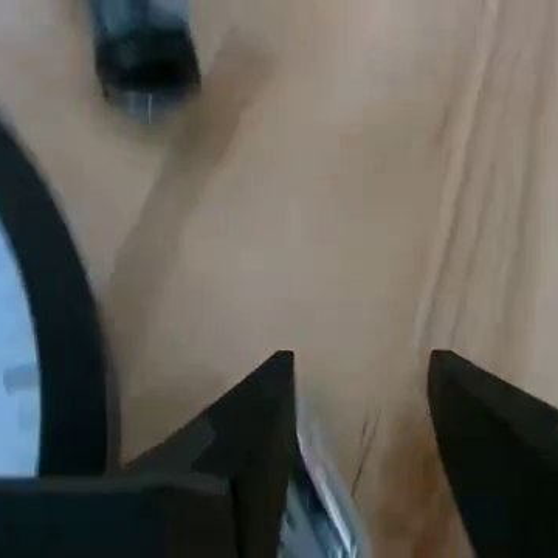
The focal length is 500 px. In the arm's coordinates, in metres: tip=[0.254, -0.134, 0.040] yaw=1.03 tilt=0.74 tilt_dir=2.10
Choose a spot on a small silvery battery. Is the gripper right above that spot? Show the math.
Small silvery battery: at (324, 484)
Where the gripper would land: (297, 385)
Error right in the image ≈ 0.008 m
Error up in the image ≈ -0.028 m
Image right, in the arm's axes = (cos(yaw), sin(yaw)) = (cos(1.03), sin(1.03)) = (0.515, 0.857)
Image up, in the arm's axes = (-sin(yaw), cos(yaw)) = (-0.857, 0.515)
Move = error right · image right + error up · image up = 0.008 · (0.515, 0.857) + (-0.028) · (-0.857, 0.515) = (0.028, -0.008) m
Target = tip + move = (0.254, -0.134) + (0.028, -0.008) = (0.282, -0.142) m
Length of the move = √(0.028² + (-0.008)²) = 0.029 m
Lined up (within 0.02 m)? 0.029 ≥ 0.02, so no
